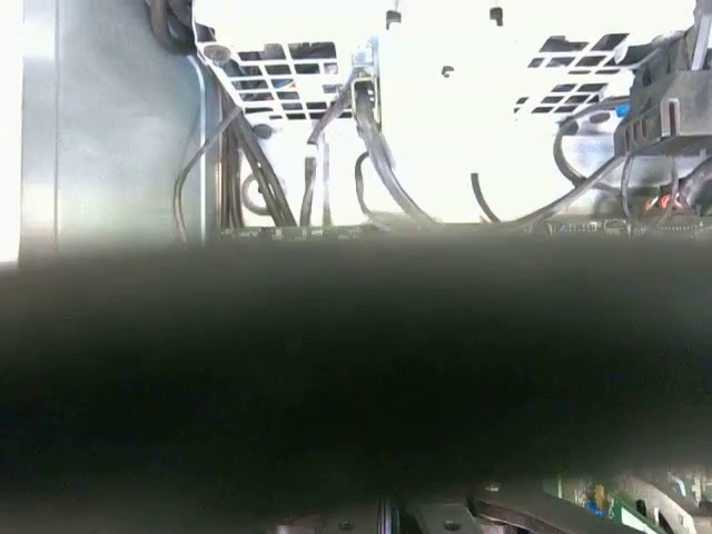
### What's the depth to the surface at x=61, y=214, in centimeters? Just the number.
11.7

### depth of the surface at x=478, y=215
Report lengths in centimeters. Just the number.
25.5

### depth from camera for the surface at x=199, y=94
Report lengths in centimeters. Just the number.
24.2

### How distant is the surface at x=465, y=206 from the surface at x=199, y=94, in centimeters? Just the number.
16.2

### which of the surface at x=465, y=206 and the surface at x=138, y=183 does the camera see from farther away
surface at x=465, y=206

